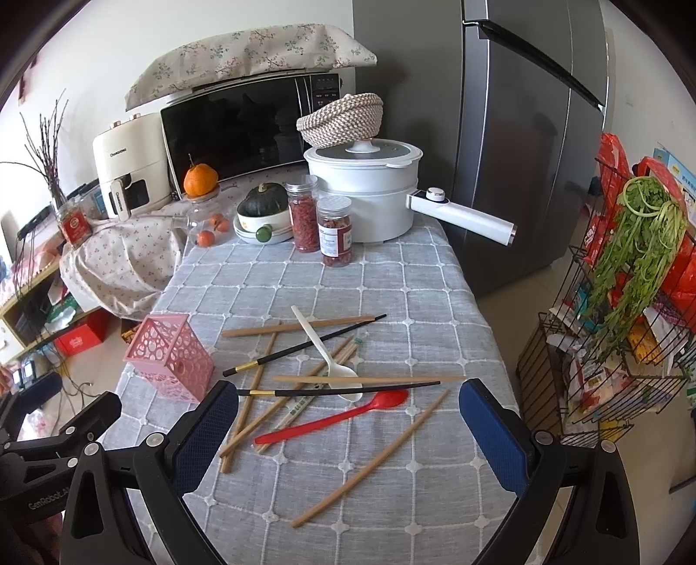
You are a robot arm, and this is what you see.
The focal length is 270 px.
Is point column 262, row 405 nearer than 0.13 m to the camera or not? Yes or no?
No.
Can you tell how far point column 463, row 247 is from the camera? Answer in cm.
61 cm.
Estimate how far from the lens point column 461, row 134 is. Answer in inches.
18 in.
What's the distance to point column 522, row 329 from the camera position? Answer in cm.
74 cm.
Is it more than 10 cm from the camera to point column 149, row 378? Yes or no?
Yes.
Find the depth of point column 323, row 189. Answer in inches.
18 in.
